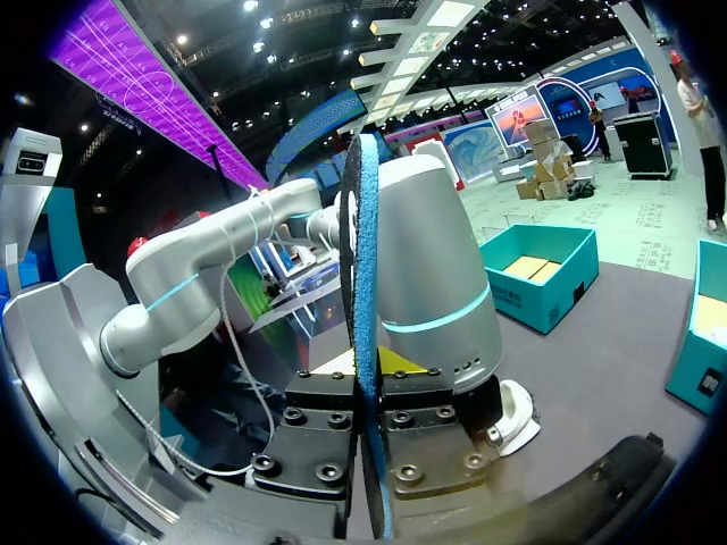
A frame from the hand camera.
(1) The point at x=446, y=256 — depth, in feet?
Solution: Around 0.5 ft.
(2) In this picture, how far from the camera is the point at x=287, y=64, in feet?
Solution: Around 14.9 ft.
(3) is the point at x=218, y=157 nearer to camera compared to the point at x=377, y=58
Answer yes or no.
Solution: No.
